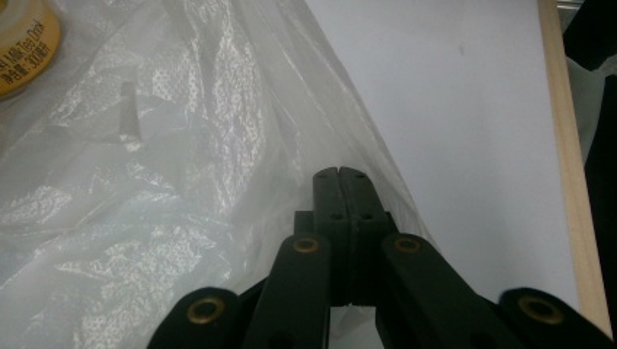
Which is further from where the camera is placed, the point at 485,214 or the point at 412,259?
the point at 485,214

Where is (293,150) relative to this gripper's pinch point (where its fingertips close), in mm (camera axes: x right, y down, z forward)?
(-15, -16, 1)

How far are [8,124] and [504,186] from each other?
195 mm

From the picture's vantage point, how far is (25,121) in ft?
0.41

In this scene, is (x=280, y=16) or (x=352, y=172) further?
(x=280, y=16)

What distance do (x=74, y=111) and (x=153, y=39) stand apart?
44mm

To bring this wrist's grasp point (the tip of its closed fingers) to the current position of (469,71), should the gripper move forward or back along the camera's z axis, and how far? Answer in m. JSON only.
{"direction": "forward", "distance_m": 0.027}

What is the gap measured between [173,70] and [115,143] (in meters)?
0.04

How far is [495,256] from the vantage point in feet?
0.38

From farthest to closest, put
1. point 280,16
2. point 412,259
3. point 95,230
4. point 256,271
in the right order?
1. point 280,16
2. point 95,230
3. point 256,271
4. point 412,259

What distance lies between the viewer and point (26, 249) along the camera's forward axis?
0.367ft

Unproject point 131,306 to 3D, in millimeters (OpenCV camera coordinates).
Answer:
(-60, 45, 107)

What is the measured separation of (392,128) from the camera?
128 mm

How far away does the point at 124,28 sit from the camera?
0.14 meters

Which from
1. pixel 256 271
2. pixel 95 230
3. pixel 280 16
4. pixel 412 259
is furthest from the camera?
pixel 280 16

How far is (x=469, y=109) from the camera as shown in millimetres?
135

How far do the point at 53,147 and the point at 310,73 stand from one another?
0.350 ft

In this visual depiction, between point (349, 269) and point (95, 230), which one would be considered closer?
point (349, 269)

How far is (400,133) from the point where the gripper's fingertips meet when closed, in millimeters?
41

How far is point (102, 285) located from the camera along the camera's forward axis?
109 millimetres

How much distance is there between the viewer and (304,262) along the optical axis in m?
0.07

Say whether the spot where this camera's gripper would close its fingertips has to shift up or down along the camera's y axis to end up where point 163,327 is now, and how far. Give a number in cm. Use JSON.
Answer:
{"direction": "down", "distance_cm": 1.8}

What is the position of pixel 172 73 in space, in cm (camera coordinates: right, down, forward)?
(-5.2, -3.9, 12.0)

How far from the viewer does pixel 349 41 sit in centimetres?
14.7

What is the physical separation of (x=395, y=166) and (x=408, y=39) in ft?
0.23

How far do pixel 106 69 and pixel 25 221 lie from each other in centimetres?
6.8

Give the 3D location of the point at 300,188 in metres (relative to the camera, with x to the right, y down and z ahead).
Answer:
(-0.003, 0.005, 0.110)
